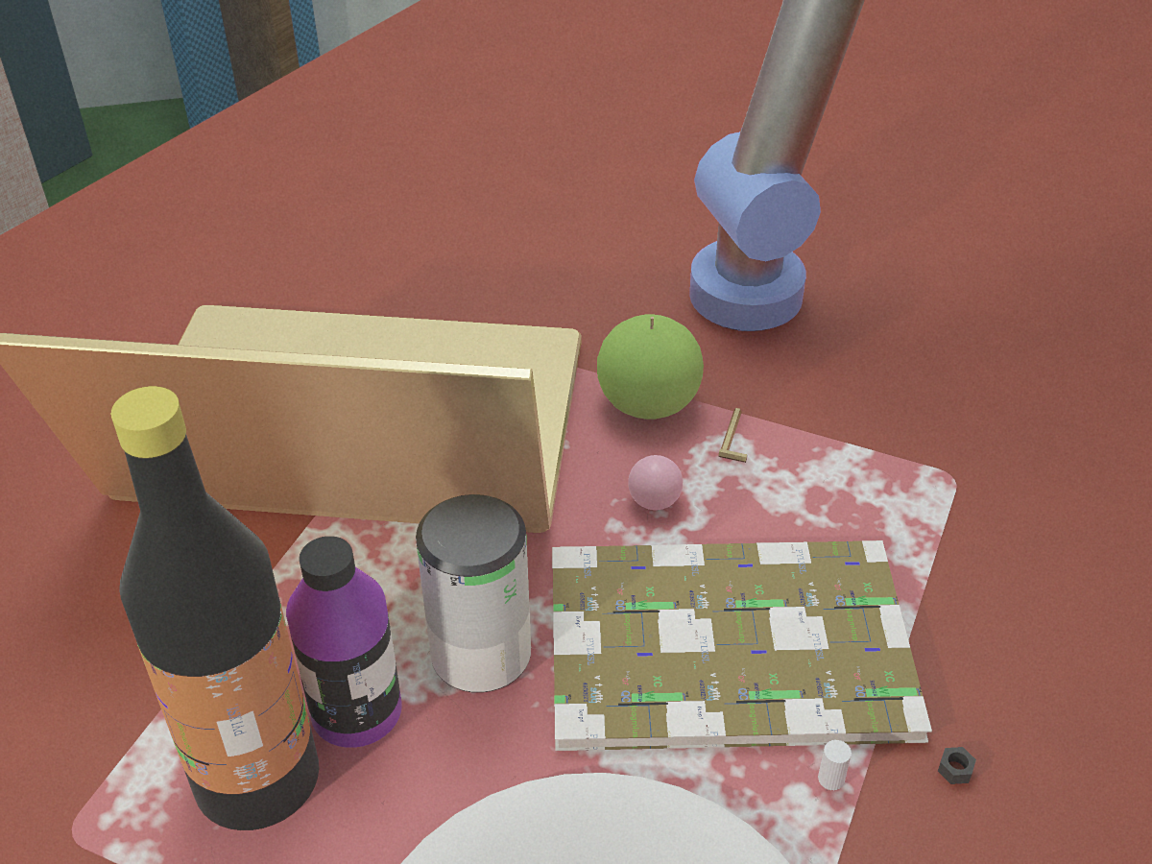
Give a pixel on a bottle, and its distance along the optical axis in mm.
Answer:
[343,646], 753 mm

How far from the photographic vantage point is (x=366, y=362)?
776 mm

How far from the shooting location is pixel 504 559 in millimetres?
774

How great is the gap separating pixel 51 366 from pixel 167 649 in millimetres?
240

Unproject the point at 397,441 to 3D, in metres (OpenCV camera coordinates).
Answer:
(-0.115, 0.006, 0.850)

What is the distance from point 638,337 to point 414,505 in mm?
213

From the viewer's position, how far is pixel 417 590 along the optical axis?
2.996 ft

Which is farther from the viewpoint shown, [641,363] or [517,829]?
[641,363]

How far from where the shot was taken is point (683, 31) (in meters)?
1.527

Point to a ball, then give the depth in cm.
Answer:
[655, 482], 94.1 cm

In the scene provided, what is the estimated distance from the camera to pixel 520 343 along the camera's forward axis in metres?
1.091

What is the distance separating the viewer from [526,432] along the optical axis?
82.2cm

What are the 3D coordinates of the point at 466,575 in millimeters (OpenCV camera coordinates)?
(-64, 83, 768)

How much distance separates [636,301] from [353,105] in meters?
0.449

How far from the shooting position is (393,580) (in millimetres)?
920

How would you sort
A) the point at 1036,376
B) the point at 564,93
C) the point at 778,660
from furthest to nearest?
1. the point at 564,93
2. the point at 1036,376
3. the point at 778,660

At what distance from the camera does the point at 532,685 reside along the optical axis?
0.854 meters

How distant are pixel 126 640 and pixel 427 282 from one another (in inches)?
17.03
